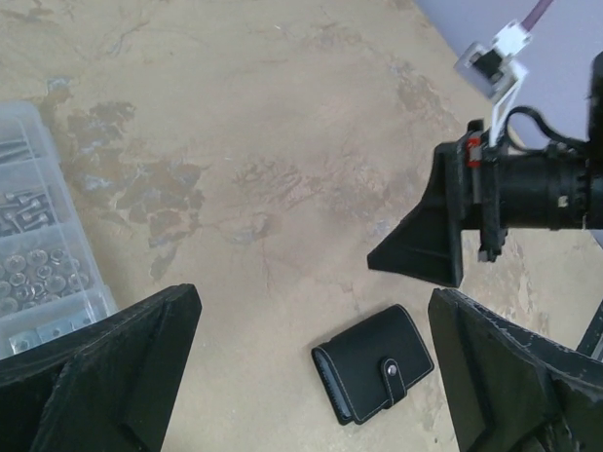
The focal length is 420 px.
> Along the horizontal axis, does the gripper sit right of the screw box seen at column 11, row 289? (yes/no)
yes
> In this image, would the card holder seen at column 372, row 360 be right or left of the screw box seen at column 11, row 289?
right
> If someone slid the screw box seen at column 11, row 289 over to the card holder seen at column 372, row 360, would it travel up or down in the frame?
down
